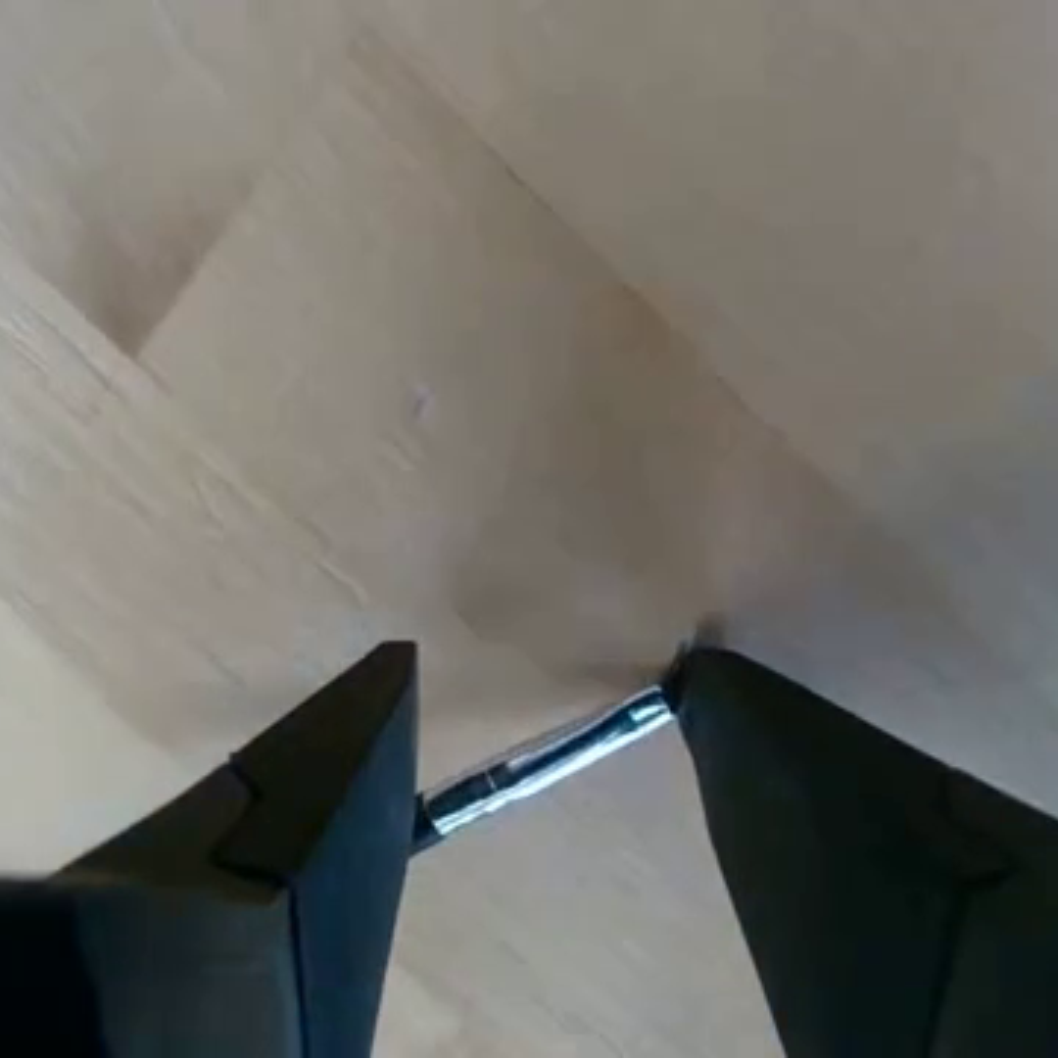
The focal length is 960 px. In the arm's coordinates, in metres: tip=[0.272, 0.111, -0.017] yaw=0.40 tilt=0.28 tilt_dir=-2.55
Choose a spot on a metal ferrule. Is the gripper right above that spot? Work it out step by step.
Metal ferrule: at (542, 756)
Spot straight below the gripper: (570, 683)
Gap right in the picture: about -0.002 m
Gap up in the picture: about -0.009 m
Picture right, in the arm's axes = (cos(yaw), sin(yaw)) = (cos(0.40), sin(0.40)) = (0.921, 0.389)
Picture up, in the arm's axes = (-sin(yaw), cos(yaw)) = (-0.389, 0.921)
Move = gap right * picture right + gap up * picture up = -0.002 * (0.921, 0.389) + (-0.009) * (-0.389, 0.921) = (0.002, -0.009) m
New position = tip + move = (0.272, 0.111) + (0.002, -0.009) = (0.274, 0.102) m
Distance to move = sqrt(0.002^2 + (-0.009)^2) = 0.009 m
Lined up (within 0.02 m)? 0.009 < 0.02, so yes
